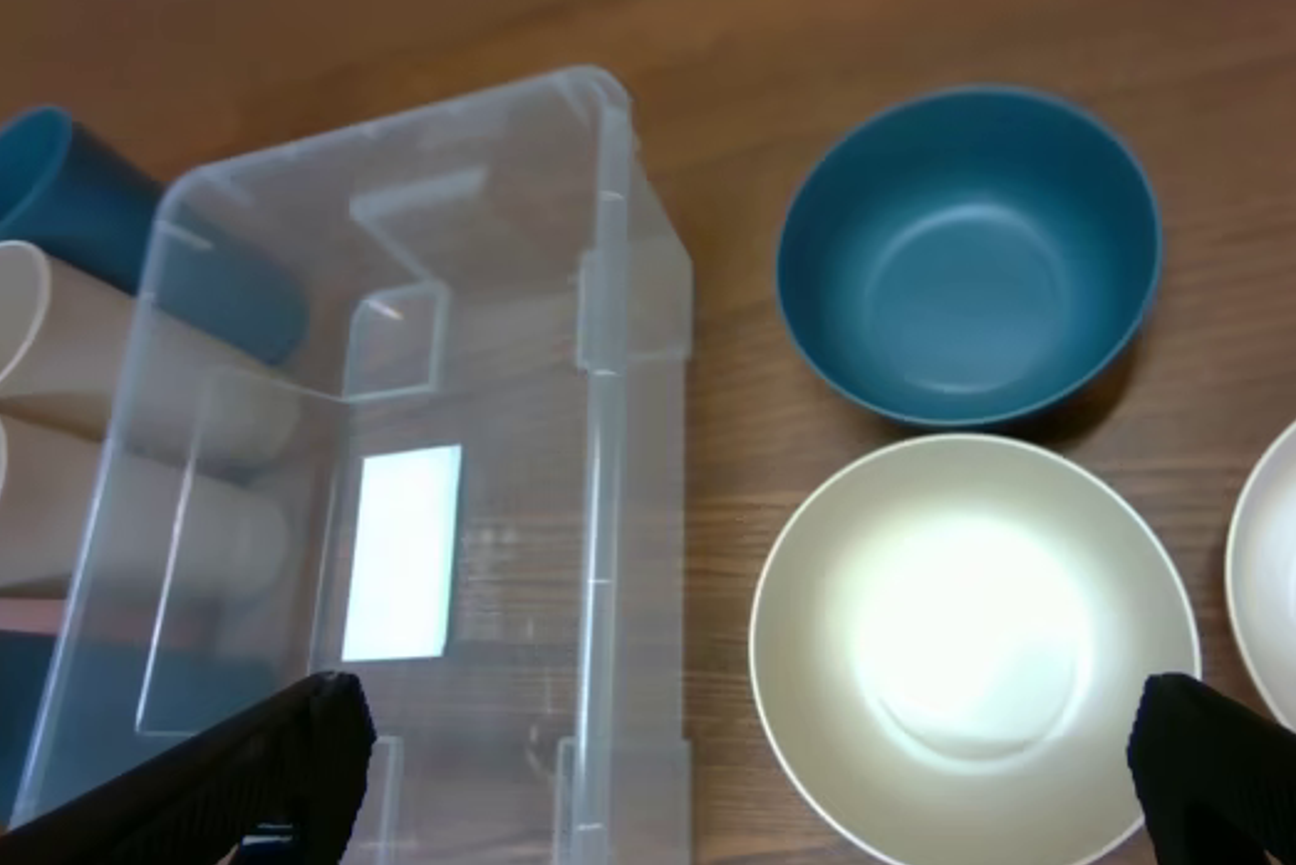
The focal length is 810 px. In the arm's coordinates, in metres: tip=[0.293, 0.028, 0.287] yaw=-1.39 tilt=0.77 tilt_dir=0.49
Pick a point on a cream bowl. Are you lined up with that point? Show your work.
Cream bowl: pixel (975, 650)
Going straight down, the gripper lands at: (927, 686)
Offset right in the picture ≈ 0.022 m
Offset up in the picture ≈ 0.016 m
Picture right, in the arm's axes = (cos(yaw), sin(yaw)) = (cos(-1.39), sin(-1.39)) = (0.180, -0.984)
Picture up, in the arm's axes = (-sin(yaw), cos(yaw)) = (0.984, 0.180)
Move = offset right × picture right + offset up × picture up = 0.022 × (0.180, -0.984) + 0.016 × (0.984, 0.180) = (0.020, -0.019) m
Goal = tip + move = (0.293, 0.028) + (0.020, -0.019) = (0.313, 0.009) m
Length of the move = √(0.020² + (-0.019)²) = 0.028 m
Lined up (within 0.02 m)? 0.028 ≥ 0.02, so no
